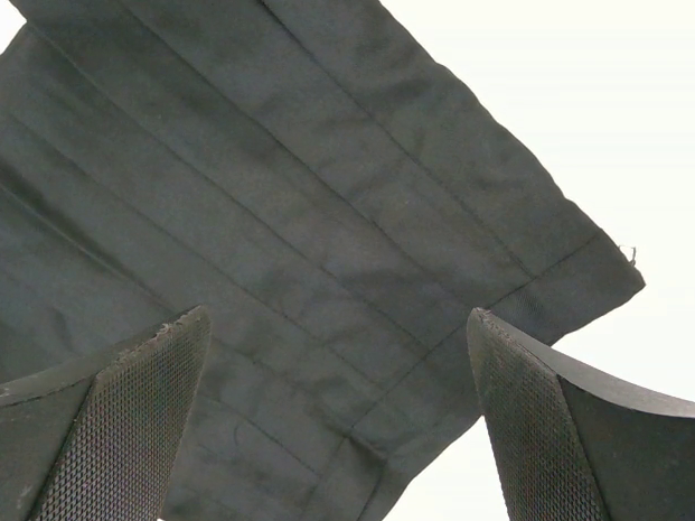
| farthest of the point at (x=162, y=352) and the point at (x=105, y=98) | the point at (x=105, y=98) |
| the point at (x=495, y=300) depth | 25.3 centimetres |
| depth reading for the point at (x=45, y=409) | 7.1 centimetres |
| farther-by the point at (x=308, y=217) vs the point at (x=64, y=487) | 19.5 centimetres |
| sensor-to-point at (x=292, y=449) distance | 31.1 centimetres |
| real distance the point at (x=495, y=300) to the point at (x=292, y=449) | 17.6 centimetres |
